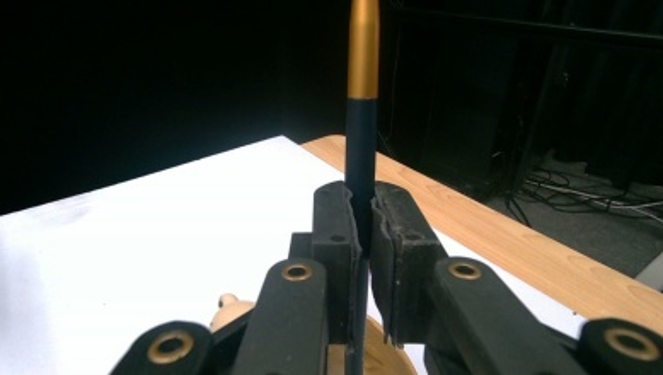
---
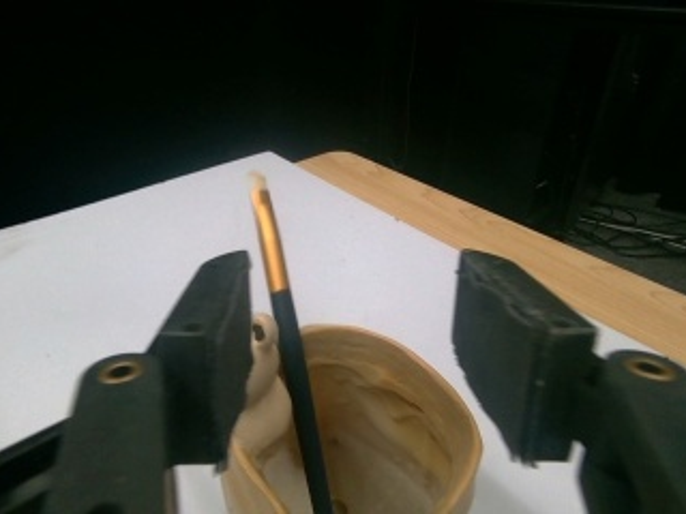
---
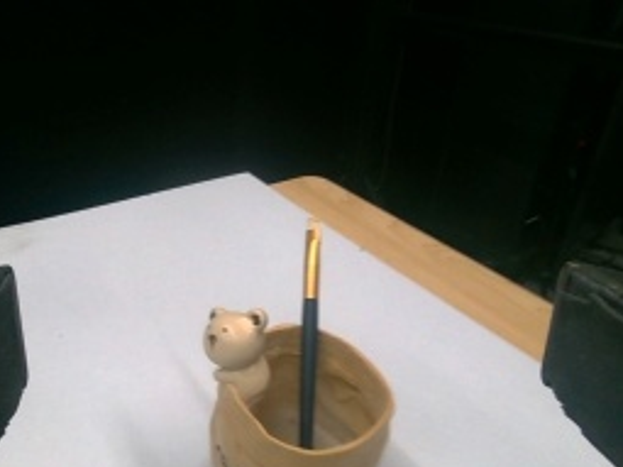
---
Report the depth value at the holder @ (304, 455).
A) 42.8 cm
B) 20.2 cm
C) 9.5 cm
B) 20.2 cm

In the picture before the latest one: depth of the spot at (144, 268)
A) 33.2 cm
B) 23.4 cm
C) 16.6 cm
A) 33.2 cm

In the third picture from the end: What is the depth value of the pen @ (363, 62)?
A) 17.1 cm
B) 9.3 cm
B) 9.3 cm

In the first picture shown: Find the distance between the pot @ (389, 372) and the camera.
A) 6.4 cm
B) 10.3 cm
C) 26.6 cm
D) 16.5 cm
D) 16.5 cm

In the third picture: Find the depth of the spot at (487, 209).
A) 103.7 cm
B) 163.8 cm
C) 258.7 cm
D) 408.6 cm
B) 163.8 cm

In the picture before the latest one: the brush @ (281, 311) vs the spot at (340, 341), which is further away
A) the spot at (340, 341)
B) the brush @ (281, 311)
A) the spot at (340, 341)

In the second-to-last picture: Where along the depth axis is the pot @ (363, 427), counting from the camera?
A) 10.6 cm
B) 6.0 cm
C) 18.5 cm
C) 18.5 cm

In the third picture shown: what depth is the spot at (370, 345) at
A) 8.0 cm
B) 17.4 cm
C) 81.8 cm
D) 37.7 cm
D) 37.7 cm

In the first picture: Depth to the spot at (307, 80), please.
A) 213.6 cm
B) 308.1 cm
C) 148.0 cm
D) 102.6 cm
D) 102.6 cm

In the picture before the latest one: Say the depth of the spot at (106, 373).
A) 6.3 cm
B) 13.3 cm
A) 6.3 cm

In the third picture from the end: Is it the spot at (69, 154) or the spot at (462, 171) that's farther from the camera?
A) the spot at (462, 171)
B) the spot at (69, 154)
A) the spot at (462, 171)

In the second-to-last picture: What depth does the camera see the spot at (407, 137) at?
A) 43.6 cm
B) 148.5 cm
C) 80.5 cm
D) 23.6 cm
B) 148.5 cm

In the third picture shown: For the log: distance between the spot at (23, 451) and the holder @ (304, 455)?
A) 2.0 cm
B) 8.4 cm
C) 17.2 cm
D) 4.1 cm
C) 17.2 cm

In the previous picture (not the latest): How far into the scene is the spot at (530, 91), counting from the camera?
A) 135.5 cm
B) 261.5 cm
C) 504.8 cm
A) 135.5 cm

